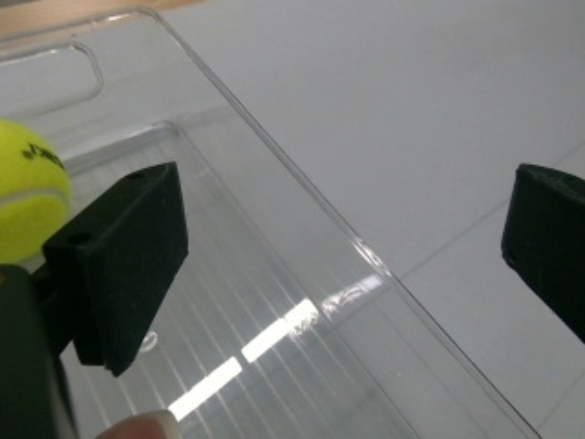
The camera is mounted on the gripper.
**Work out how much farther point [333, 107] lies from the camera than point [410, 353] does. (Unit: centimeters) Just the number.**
10.0

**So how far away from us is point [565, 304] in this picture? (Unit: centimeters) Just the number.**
7.8

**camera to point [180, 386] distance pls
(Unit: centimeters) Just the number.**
17.3

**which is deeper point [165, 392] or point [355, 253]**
point [355, 253]

